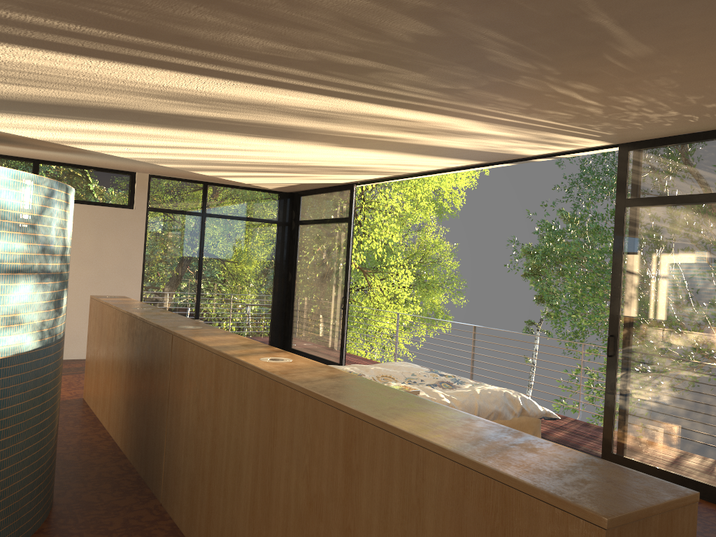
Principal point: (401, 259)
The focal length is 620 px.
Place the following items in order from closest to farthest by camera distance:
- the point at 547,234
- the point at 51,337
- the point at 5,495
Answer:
the point at 5,495
the point at 51,337
the point at 547,234

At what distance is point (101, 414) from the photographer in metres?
5.07

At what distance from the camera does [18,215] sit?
8.94 ft

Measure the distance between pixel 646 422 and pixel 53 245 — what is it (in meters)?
3.97

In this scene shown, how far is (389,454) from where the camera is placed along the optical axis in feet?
5.52

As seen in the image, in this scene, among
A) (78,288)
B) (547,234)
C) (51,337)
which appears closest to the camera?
(51,337)

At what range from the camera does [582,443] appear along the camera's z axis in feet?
17.4

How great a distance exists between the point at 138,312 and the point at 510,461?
3678 mm

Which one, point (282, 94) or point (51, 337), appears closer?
point (282, 94)

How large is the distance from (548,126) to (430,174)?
11.4ft

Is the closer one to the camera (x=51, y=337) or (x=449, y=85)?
(x=449, y=85)

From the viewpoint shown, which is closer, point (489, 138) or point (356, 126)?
point (356, 126)

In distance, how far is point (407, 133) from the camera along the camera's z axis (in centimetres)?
336

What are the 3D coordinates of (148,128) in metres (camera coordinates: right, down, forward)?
(-1.07, -0.55, 2.62)

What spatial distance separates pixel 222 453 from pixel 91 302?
12.3 feet

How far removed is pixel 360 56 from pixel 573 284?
945 centimetres

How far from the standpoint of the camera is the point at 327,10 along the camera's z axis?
1.27 meters

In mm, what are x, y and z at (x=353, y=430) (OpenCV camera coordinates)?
(-143, 510, 1842)

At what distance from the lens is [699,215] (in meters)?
4.24

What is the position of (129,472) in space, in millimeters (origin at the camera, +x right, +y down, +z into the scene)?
(-1737, 1359, 3941)

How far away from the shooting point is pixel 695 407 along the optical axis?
4.19 m

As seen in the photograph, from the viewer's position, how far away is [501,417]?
13.2ft

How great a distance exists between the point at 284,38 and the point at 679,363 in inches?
150
